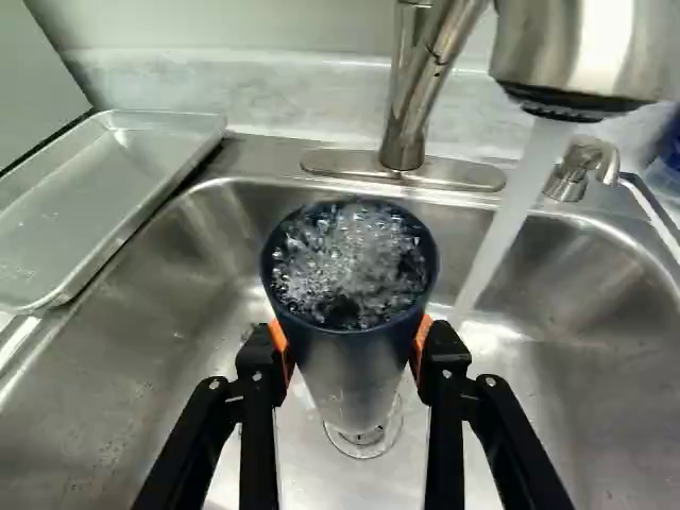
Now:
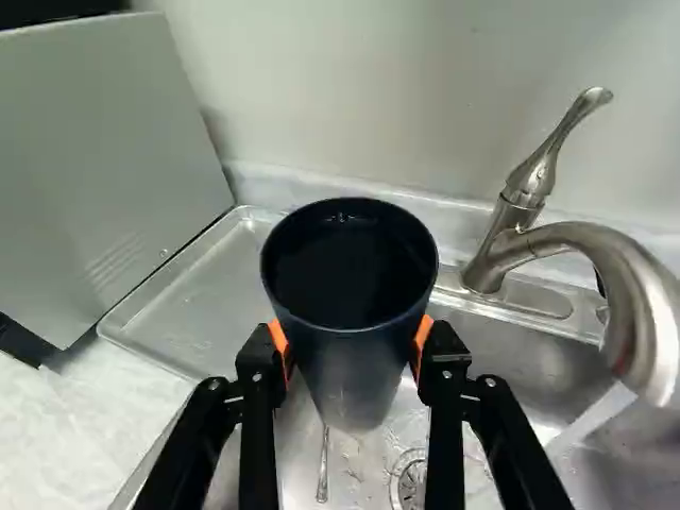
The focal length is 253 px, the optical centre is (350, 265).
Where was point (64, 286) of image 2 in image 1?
out of view
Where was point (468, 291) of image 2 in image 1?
[389, 173]
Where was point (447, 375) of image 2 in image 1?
on the gripper
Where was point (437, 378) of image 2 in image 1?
on the gripper
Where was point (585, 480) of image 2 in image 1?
[532, 374]
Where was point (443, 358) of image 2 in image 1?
on the gripper
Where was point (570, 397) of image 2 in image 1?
[511, 289]
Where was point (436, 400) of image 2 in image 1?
on the gripper
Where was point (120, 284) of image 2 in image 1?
out of view
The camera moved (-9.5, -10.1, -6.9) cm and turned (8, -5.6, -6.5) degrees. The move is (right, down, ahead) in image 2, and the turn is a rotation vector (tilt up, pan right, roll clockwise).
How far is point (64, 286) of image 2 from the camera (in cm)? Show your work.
Same point in image 1: out of view, so can't triangulate
Depth ≈ 28.5 cm
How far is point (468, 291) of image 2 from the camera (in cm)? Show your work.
Same point in image 1: (389, 173)
Lens distortion: small
Corrected for the turn = (389, 173) rotated by (-8, 5.6, 6.5) degrees = (421, 216)
Shift in y = 216 - 291 = -75 px
Pixels from centre = 216 - 265 = -49 px
Depth = (focal length * move down - pixels from centre * move ahead) / shift = (253 * (-10.1) - (-49) * (-6.9)) / (-75) = (-2555.3 - 338.1) / (-75) = -2893.4 / (-75) = 38.6 cm
